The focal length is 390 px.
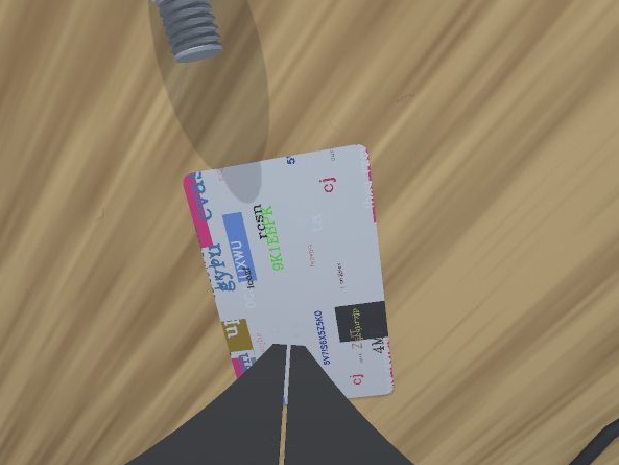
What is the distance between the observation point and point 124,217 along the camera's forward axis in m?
0.117

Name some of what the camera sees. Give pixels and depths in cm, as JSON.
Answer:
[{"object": "card", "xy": [298, 262], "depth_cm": 11.9}]

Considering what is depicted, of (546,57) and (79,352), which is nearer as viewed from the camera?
(546,57)

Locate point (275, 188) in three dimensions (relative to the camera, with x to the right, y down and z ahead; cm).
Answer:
(-1.0, -1.3, 11.2)

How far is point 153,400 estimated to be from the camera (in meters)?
0.138

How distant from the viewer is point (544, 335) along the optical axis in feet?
0.413

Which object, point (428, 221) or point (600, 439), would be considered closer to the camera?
point (428, 221)

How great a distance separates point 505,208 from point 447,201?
17mm

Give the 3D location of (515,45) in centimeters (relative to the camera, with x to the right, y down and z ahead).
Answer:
(5.1, -4.7, 10.1)

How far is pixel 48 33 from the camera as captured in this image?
0.333ft

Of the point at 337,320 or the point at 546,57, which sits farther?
the point at 337,320

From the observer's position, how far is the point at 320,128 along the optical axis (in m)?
0.107

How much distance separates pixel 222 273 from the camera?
0.396ft

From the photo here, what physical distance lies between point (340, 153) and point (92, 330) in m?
0.103

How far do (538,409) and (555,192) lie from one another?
7.7 cm

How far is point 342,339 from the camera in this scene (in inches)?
5.00

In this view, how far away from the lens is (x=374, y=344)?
12.7cm

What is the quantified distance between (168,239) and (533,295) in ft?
0.377
